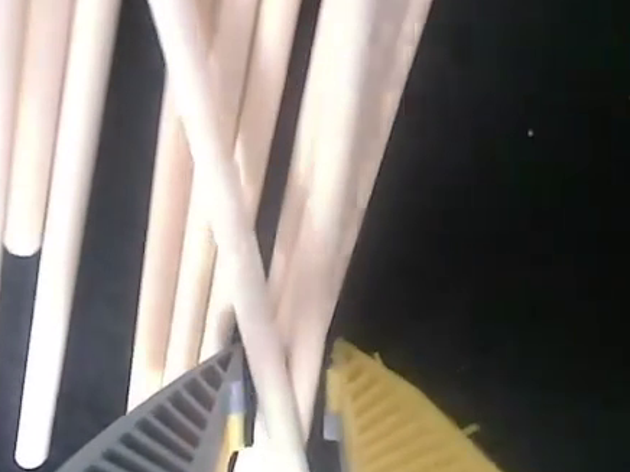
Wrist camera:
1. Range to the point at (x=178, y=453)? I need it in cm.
9.6 cm
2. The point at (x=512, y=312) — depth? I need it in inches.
4.9 in
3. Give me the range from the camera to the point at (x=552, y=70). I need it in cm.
10.8 cm
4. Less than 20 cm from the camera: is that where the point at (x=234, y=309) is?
Yes
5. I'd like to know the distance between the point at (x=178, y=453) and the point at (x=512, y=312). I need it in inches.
2.6 in
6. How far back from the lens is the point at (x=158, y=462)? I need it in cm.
9.4 cm
